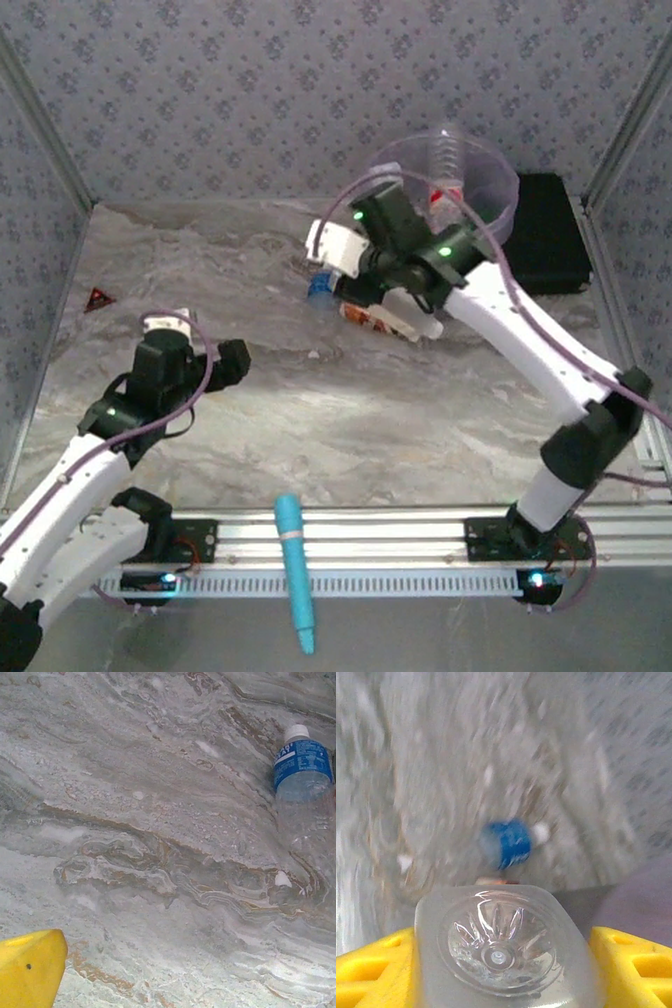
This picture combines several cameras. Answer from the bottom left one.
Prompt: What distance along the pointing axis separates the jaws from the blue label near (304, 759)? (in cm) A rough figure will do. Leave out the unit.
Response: 25

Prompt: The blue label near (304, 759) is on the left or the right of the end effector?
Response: right

